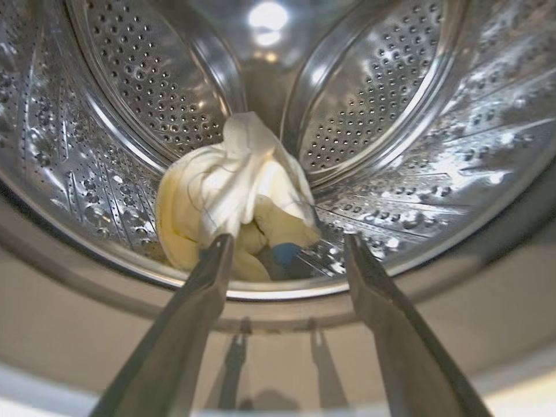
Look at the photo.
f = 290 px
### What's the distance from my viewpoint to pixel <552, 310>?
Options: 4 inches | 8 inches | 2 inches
4 inches

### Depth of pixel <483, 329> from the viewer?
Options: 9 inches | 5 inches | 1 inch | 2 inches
5 inches

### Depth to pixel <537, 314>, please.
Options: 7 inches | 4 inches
4 inches

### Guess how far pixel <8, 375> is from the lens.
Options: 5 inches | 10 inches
5 inches

